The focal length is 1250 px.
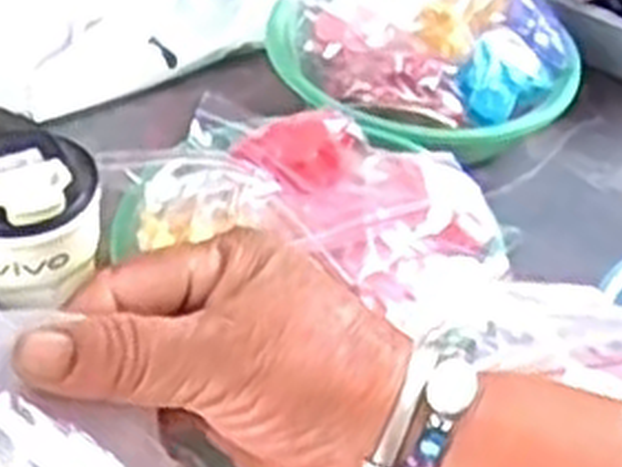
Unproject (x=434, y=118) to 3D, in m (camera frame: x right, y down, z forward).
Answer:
(0.090, -0.083, 0.901)

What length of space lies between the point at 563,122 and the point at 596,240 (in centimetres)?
11.8

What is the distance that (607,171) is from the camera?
98.9 cm

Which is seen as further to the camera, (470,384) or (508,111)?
(508,111)

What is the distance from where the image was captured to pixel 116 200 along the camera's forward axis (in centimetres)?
79.2

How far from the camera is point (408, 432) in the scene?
33.4cm

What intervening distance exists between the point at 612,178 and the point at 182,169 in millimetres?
366

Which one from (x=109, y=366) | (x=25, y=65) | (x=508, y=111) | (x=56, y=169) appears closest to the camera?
(x=109, y=366)

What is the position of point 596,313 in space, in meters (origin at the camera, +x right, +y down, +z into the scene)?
(0.167, 0.047, 0.724)

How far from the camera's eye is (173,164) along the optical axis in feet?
2.65

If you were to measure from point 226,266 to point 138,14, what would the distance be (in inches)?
28.72

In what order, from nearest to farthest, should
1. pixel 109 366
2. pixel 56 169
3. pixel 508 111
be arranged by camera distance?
pixel 109 366, pixel 56 169, pixel 508 111

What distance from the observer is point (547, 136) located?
3.213 ft

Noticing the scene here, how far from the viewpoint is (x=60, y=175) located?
704 mm

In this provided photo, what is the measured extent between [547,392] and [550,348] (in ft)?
1.14

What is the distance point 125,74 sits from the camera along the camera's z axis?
39.92 inches

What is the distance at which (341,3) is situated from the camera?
39.19 inches

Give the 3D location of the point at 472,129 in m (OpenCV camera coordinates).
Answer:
(0.117, -0.075, 0.899)

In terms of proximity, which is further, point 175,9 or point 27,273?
point 175,9

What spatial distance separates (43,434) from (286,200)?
1.476ft

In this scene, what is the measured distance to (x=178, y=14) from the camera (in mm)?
1057

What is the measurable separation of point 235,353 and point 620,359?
0.41 meters

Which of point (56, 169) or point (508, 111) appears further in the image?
point (508, 111)
